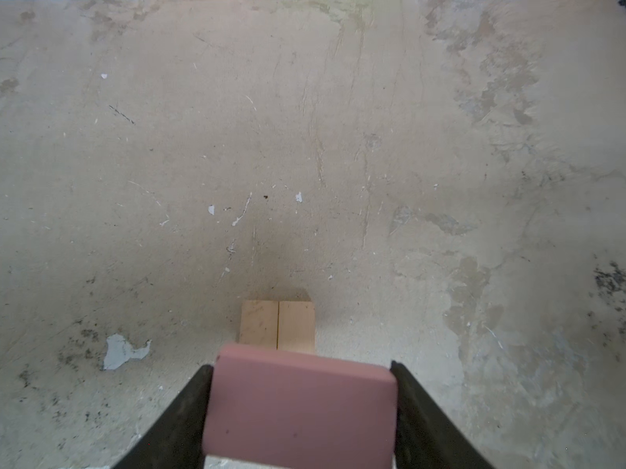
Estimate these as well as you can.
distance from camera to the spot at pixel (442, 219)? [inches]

8.9 inches

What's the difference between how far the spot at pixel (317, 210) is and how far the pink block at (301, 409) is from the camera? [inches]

5.3 inches

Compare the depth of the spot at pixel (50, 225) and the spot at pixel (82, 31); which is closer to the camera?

the spot at pixel (50, 225)

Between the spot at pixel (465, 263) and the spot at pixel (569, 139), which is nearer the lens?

the spot at pixel (465, 263)

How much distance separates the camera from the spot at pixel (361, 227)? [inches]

8.6 inches

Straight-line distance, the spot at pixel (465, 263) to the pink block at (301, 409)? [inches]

7.3 inches

